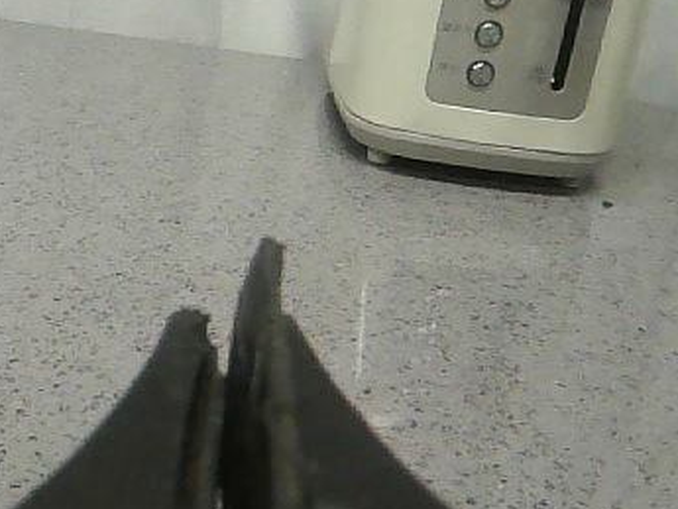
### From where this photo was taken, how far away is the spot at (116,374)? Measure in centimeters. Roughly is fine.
30 centimeters from the camera.

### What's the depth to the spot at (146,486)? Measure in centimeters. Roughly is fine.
Estimated at 8 centimeters.

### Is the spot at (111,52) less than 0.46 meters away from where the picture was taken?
no

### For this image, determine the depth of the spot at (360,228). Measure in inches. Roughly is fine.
Somewhere near 18 inches.

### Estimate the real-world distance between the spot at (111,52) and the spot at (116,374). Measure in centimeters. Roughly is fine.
Around 44 centimeters.

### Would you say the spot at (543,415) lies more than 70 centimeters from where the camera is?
no

